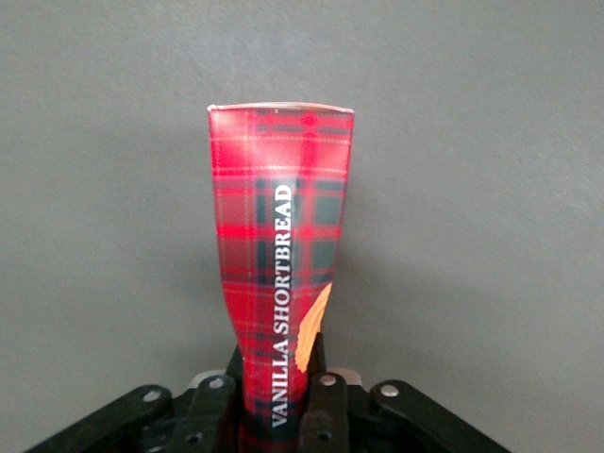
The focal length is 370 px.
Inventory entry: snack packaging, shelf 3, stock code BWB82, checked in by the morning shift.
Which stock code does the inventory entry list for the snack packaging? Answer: The stock code listed is BWB82.
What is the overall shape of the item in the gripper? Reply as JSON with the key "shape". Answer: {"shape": "tall, narrowing toward the bottom"}
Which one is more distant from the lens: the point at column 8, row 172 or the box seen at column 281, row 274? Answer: The point at column 8, row 172.
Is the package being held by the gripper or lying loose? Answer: Held by the gripper
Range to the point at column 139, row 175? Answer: About 20.1 centimetres.
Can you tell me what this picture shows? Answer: A black robotic gripper holds a red tartan package labelled "Vanilla Shortbread" in front of a plain grey surface.
